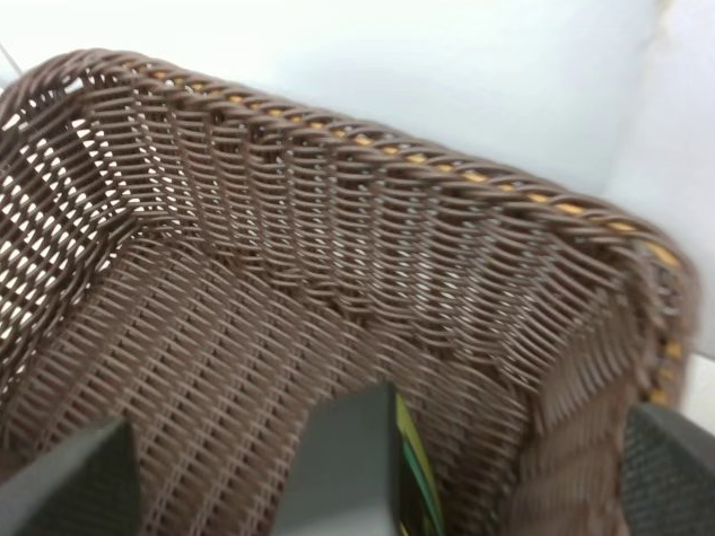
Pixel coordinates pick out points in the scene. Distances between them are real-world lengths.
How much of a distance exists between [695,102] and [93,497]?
0.19 metres

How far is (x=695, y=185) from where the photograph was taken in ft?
0.76

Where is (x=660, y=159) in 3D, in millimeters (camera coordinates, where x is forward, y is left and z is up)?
(233, -102, 37)

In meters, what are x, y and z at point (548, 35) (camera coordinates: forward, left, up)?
(0.219, -0.061, 0.074)

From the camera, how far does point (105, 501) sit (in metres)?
0.11

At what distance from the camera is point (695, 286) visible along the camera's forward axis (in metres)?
0.22

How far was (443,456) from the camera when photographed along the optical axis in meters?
0.30

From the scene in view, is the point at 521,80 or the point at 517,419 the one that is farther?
the point at 517,419

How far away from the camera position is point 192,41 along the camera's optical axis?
0.36 metres

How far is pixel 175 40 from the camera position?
0.36 metres

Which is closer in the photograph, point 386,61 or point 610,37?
point 610,37

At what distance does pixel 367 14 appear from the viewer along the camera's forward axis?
0.26 m

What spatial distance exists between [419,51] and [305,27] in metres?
0.06

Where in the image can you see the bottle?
[351,459]

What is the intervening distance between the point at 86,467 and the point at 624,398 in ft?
0.57

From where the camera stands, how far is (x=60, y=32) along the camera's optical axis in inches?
16.97

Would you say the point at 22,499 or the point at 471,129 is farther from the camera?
the point at 471,129

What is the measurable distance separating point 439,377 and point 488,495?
0.06 meters
